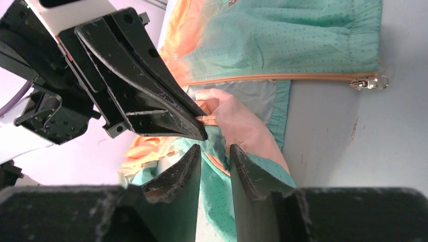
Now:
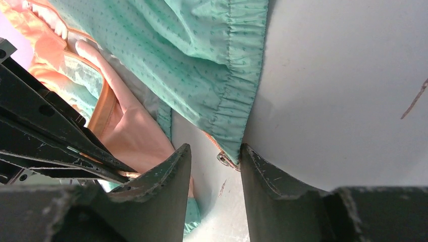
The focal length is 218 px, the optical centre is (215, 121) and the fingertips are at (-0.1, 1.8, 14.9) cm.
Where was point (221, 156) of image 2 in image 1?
[358, 82]
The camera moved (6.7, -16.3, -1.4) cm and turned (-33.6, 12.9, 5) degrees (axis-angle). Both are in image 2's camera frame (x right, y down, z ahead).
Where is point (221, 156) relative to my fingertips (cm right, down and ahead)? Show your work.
Match in image 1: (358, 82)
Lens distortion: small
With the camera's turn undone = (358, 82) rotated by (33.6, -12.9, -5) degrees = (320, -84)
Shift in y = -84 - 156 = -240 px
Pixels from centre = -84 - 121 = -205 px
Depth = (focal length · move down - pixels from centre · move ahead) / shift = (218 · (-16.3) - (-205) · (-1.4)) / (-240) = (-3553.4 - 287) / (-240) = -3840.4 / (-240) = 16.0 cm
Right of the camera = (x - centre x) · depth / focal length = (221 - 215) · 16.0 / 218 = 0.4 cm
Down from the camera = (y - centre y) · depth / focal length = (156 - 121) · 16.0 / 218 = 2.6 cm
From the fingertips = (right, down, depth) - fingertips = (0.4, 2.6, 16.0) - (-0.1, 1.8, 14.9) = (0.5, 0.8, 1.1) cm
Would closing now pinch that exact spot? maybe
